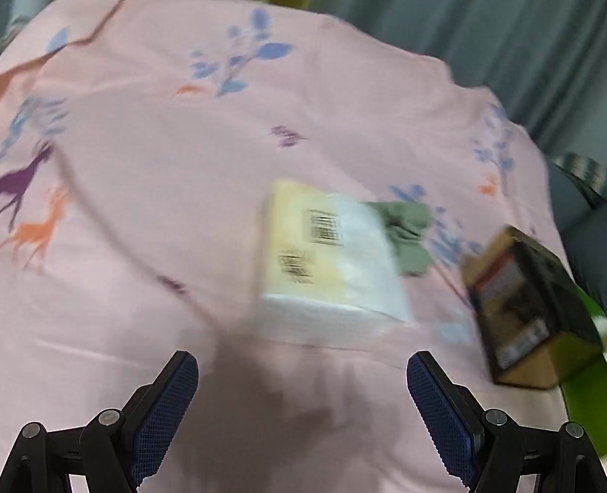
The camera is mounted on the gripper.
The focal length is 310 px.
Depth to the spot at (x=513, y=186), please. No need to be exact.
Its depth is about 559 millimeters.
Which is further into the scene, the spot at (x=105, y=216) or the spot at (x=190, y=211)?
The spot at (x=190, y=211) is further.
Tell me: the spot at (x=182, y=441) or the spot at (x=434, y=238), which is nearer the camera?
That would be the spot at (x=182, y=441).
